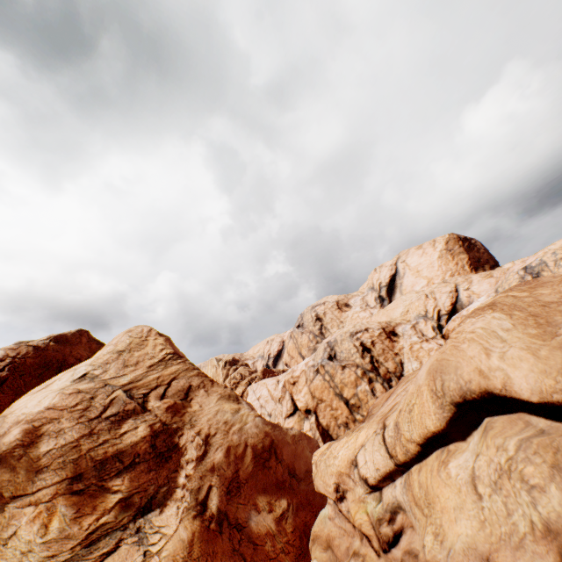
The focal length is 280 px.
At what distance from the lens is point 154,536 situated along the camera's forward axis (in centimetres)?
1712

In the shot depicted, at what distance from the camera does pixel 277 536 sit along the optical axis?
19.1 meters

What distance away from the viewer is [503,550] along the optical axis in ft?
24.8

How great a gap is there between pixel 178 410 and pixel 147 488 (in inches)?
232

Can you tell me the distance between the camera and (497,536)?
25.6 feet

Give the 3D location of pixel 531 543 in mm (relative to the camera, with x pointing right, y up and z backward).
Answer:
(6332, -6643, -7098)

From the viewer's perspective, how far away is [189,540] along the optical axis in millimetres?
17078

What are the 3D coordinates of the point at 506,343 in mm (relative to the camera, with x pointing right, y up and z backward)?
(6801, -1896, -8484)

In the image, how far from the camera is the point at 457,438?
977 cm

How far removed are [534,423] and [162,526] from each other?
68.4ft

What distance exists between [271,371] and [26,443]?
2330 inches

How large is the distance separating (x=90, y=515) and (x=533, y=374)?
24535mm

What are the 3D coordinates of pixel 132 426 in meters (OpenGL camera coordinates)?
(-11.45, -11.18, -21.62)

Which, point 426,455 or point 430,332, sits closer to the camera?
point 426,455

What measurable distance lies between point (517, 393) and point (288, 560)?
1959cm

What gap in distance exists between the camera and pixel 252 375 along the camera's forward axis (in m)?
75.0

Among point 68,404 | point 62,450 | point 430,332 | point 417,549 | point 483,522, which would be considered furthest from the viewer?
point 430,332

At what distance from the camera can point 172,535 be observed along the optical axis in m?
17.1

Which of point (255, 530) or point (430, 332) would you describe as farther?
point (430, 332)

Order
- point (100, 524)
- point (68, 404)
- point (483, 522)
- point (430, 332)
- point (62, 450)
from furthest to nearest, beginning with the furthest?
point (430, 332)
point (68, 404)
point (62, 450)
point (100, 524)
point (483, 522)

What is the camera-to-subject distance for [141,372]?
27.9 metres

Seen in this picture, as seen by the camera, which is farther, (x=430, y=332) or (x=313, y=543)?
(x=430, y=332)

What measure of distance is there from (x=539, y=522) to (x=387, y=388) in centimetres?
3529
